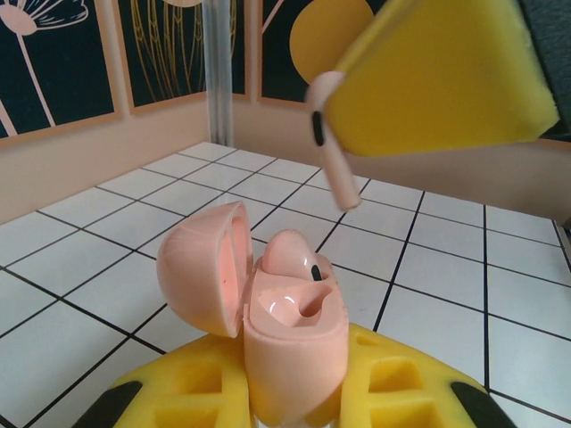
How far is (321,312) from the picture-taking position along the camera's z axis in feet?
0.225

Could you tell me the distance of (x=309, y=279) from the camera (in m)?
0.084

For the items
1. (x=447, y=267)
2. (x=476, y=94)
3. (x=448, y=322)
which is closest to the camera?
(x=476, y=94)

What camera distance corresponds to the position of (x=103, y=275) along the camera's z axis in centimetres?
39.7

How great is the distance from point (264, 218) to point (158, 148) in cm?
31.6

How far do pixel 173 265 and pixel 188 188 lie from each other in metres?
0.561

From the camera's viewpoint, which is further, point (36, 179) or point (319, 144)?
point (36, 179)

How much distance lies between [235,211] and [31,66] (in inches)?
21.13

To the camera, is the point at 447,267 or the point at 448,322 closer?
the point at 448,322

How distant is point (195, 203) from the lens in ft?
1.827

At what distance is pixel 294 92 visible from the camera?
0.746 m

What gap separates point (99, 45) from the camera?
54.2 cm

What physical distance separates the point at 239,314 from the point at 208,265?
1.6 cm

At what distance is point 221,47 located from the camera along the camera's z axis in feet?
2.492

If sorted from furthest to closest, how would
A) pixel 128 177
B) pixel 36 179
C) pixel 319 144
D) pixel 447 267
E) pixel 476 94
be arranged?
1. pixel 128 177
2. pixel 36 179
3. pixel 447 267
4. pixel 319 144
5. pixel 476 94

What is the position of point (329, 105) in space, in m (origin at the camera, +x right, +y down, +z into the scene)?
(0.010, -0.024, 0.076)

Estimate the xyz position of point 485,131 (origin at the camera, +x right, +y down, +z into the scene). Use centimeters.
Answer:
(3.6, -1.5, 6.2)

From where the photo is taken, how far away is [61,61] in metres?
0.496

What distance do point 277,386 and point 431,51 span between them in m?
0.065

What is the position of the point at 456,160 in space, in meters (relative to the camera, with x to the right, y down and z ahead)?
(0.323, -0.103, 0.656)

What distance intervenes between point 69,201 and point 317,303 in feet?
1.894

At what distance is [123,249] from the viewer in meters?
0.443

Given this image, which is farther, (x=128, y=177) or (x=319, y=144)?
(x=128, y=177)
